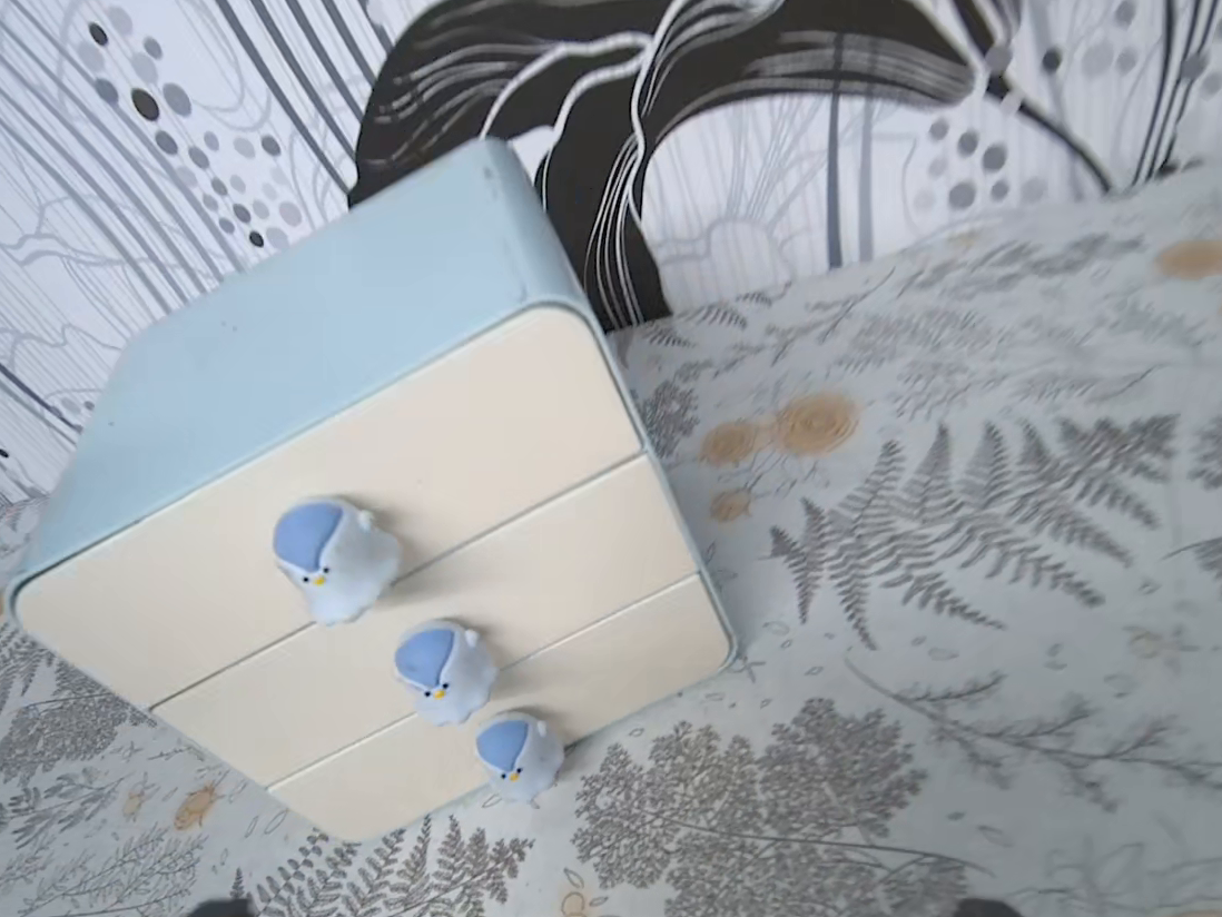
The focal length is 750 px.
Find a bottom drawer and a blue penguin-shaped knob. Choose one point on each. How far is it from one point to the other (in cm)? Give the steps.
Bottom drawer: at (659, 642), depth ≈ 26.4 cm
Blue penguin-shaped knob: at (340, 554), depth ≈ 18.3 cm
Gap across the image ≈ 9.0 cm
Depth gap = 26.4 − 18.3 = 8.1 cm
Straight-line distance = √(gap across the image² + depth gap²) = √(9.0² + 8.1²) = 12.1 cm
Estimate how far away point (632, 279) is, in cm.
46.2
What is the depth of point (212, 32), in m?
0.401
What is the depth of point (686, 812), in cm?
26.1
